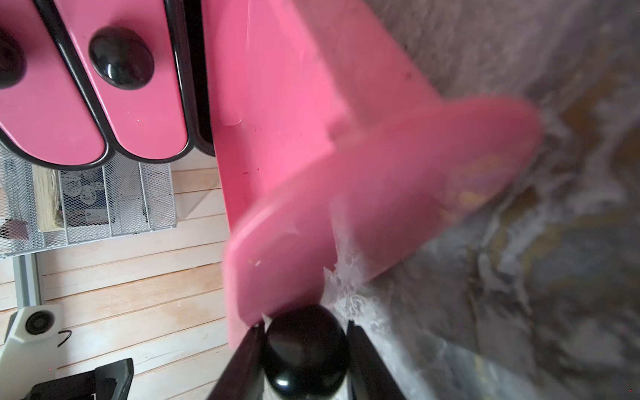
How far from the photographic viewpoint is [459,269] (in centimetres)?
7.0

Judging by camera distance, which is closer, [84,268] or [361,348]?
[361,348]

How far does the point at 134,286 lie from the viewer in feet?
1.871

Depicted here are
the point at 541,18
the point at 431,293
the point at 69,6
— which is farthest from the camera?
the point at 69,6

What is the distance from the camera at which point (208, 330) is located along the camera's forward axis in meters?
0.620

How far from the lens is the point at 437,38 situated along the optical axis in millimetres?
63

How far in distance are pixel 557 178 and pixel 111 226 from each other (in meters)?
0.652

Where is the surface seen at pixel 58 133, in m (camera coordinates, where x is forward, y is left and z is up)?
(0.164, 0.184, 0.043)

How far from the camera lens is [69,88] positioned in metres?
0.148

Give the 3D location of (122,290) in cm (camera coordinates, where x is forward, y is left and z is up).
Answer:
(56.1, 46.5, -19.9)

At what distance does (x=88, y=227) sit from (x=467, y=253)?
2.078 feet

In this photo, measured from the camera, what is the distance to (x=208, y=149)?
223 mm

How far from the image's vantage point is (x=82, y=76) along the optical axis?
0.146 metres

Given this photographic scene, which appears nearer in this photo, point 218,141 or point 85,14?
point 85,14

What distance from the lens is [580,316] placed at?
4.9 centimetres

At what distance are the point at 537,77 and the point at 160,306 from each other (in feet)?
2.421

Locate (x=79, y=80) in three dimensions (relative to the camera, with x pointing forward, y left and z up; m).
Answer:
(0.147, 0.152, 0.070)

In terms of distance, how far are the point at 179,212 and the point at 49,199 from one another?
24.0 cm

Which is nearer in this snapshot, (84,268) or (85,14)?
(85,14)

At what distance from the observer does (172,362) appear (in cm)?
58.6

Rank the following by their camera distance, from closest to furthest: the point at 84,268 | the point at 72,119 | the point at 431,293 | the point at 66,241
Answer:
the point at 431,293 < the point at 72,119 < the point at 66,241 < the point at 84,268

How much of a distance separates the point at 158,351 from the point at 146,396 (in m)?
0.093

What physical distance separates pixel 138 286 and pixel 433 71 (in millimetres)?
725
